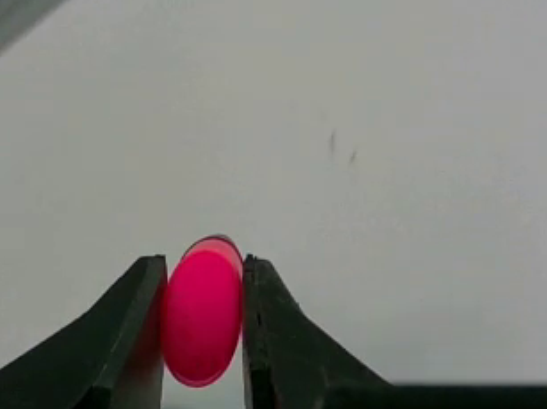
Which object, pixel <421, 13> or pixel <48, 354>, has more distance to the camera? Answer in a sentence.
Pixel <421, 13> is deeper.
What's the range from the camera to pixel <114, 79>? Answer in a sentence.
I'd say 51.0 centimetres.
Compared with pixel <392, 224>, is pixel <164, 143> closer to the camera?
No
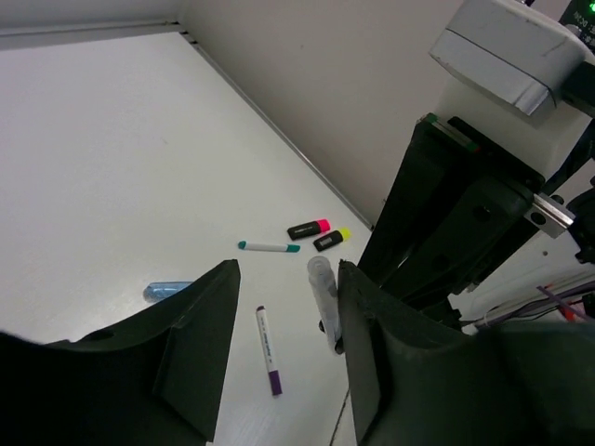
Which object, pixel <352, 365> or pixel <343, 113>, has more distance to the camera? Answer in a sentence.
Pixel <343, 113> is deeper.
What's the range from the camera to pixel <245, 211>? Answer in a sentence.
I'd say 62.8 centimetres.
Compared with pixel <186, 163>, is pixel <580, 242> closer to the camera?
Yes
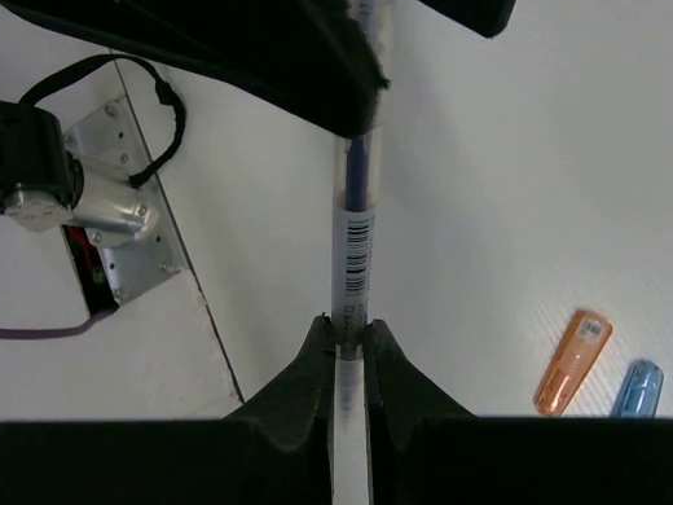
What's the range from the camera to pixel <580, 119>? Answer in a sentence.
I'd say 38.7 centimetres.
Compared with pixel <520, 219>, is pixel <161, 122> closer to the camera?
No
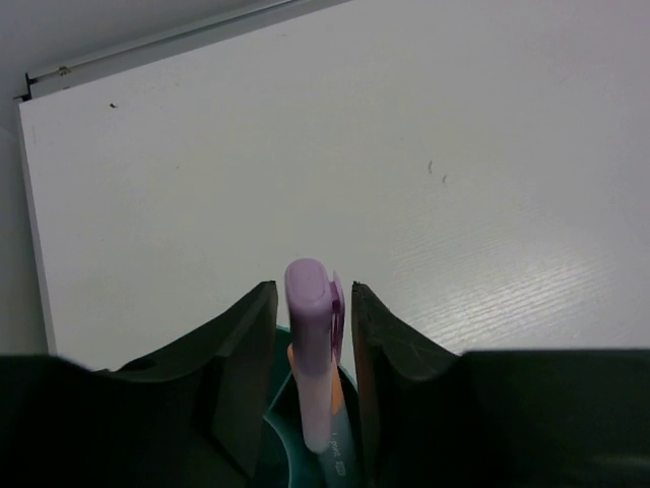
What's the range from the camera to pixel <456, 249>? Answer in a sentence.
I'd say 33.5 centimetres.
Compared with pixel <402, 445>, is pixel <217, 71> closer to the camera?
No
